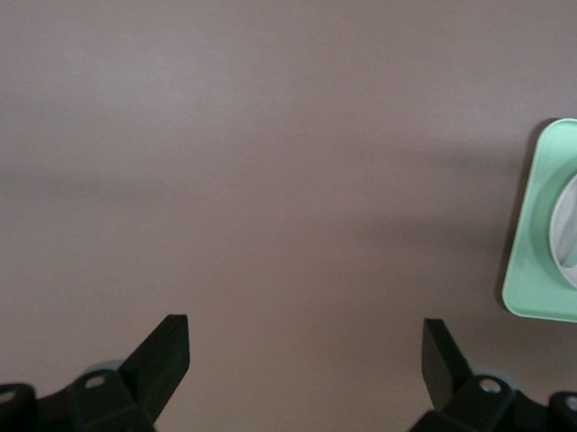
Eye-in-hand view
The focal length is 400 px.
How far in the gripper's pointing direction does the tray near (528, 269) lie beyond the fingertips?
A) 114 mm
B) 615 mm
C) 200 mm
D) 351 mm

D

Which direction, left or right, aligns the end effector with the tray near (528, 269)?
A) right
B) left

A

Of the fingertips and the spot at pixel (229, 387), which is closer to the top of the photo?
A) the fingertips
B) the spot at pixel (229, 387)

A

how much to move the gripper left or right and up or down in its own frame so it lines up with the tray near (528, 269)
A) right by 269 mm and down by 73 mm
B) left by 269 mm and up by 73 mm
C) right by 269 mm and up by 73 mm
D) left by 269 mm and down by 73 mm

A

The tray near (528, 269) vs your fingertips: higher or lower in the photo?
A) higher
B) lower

A

